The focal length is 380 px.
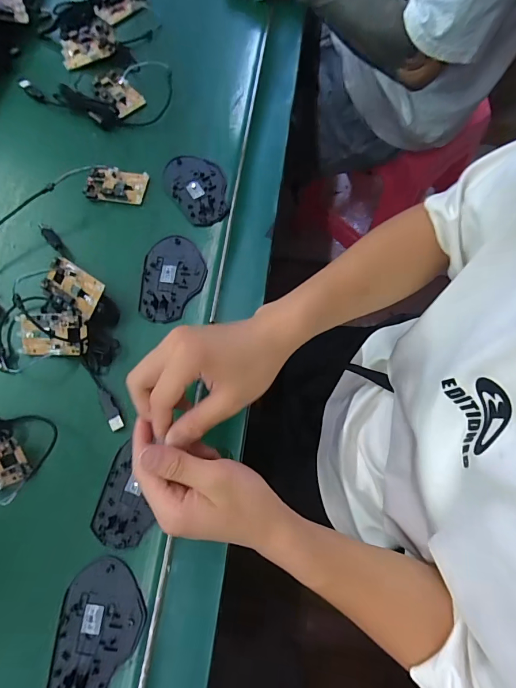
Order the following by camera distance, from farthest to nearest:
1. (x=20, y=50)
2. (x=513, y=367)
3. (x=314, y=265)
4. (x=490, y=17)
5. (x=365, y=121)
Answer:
1. (x=314, y=265)
2. (x=365, y=121)
3. (x=20, y=50)
4. (x=490, y=17)
5. (x=513, y=367)

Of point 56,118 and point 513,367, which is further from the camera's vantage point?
point 56,118

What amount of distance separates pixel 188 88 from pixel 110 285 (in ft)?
1.055

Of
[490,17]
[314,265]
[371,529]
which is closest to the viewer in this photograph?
[371,529]

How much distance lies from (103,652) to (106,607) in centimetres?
3.4

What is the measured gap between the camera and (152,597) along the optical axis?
350mm

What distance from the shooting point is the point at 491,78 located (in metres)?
0.690

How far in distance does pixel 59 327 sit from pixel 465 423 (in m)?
0.408

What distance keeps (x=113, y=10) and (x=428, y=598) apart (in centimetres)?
89.3

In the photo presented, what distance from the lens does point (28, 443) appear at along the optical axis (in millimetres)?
396

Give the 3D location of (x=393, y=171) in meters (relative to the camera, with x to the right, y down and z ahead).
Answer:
(0.361, -0.459, 1.010)

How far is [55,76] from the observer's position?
22.63 inches

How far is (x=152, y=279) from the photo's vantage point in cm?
45.0

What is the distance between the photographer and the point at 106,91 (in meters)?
0.548

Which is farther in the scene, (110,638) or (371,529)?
(371,529)

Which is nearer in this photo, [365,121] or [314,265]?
[365,121]

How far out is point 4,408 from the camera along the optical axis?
0.431 meters

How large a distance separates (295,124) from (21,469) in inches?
34.99

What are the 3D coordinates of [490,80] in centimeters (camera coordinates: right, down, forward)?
(42.5, -48.1, 69.3)

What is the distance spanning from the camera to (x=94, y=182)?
48.9 cm

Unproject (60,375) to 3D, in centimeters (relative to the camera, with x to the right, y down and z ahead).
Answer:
(-22.7, 3.6, 43.6)

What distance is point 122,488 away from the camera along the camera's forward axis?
1.231 feet

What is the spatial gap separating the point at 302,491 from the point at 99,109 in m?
0.591
